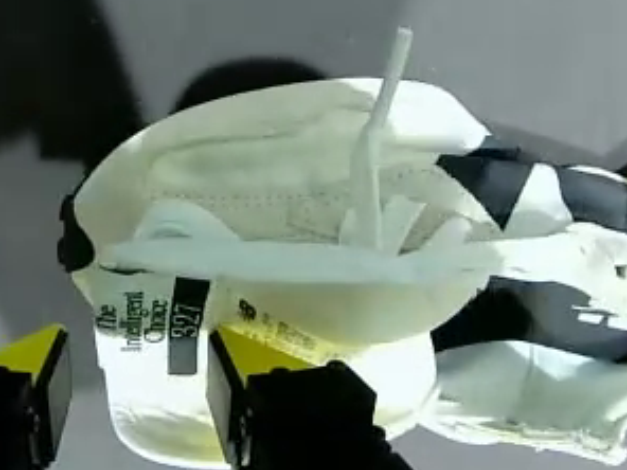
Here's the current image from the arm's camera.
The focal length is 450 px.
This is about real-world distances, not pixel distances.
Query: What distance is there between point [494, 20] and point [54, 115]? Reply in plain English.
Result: Roughly 193 millimetres.
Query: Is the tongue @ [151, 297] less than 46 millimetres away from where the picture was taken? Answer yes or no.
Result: No
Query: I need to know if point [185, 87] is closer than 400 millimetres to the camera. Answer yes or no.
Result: Yes
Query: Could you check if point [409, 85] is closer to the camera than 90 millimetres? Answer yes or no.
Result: No
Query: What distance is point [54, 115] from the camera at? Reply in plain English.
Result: Around 154 millimetres.
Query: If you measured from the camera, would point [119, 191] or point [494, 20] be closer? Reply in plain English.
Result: Closer: point [119, 191]
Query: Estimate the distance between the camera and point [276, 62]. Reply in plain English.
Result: The camera is 161 millimetres from point [276, 62].
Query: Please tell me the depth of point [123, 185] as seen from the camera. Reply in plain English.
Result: Its depth is about 120 millimetres.
